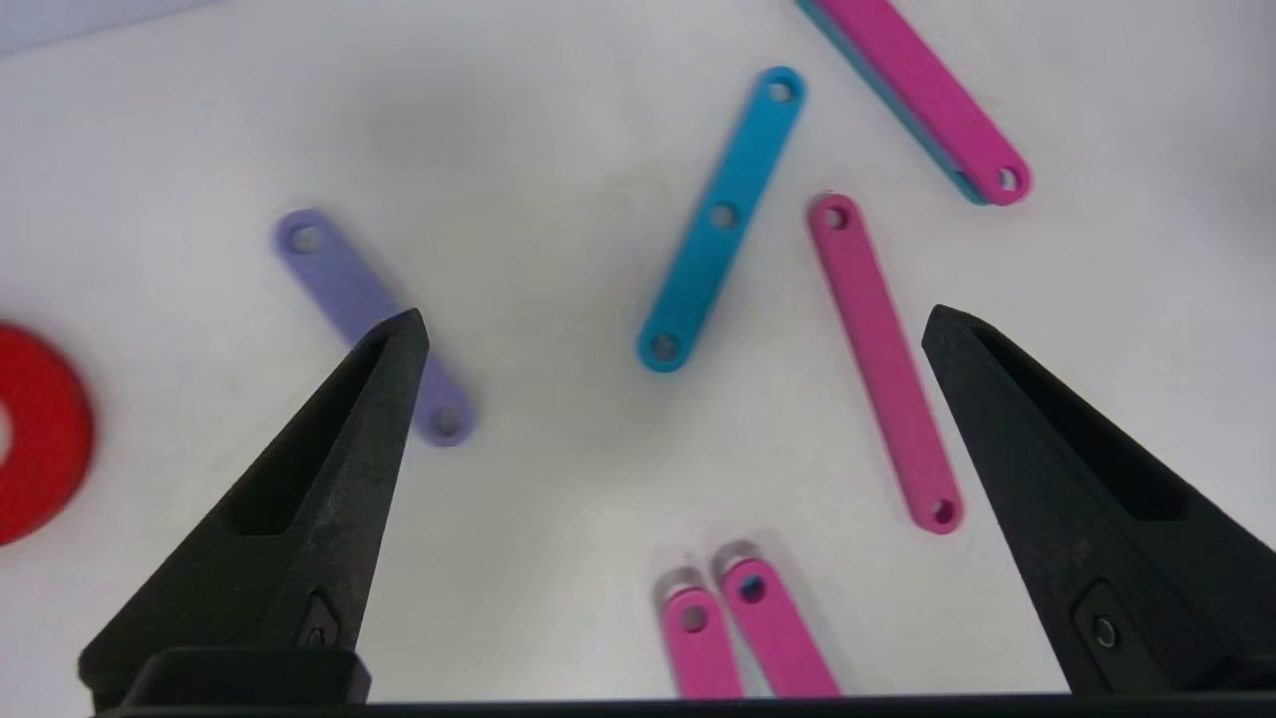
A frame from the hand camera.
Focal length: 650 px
<question>What's the range from the camera to the pink strip at <857, 282>, in cm?</question>
<answer>22.8 centimetres</answer>
<question>How long is the pink strip at <857, 282>, in cm?</question>
<answer>12.7 centimetres</answer>
<question>3 centimetres: is the pink strip at <857, 282> wider than that?</question>
<answer>nope</answer>
